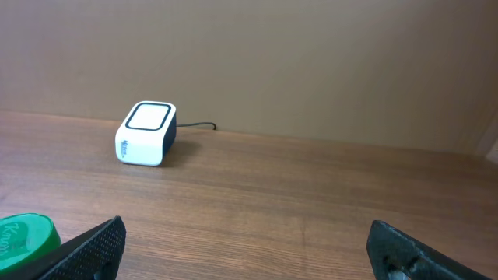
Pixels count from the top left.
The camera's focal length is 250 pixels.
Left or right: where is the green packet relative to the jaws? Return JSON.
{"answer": "left"}
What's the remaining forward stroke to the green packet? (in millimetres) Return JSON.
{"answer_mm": 81}
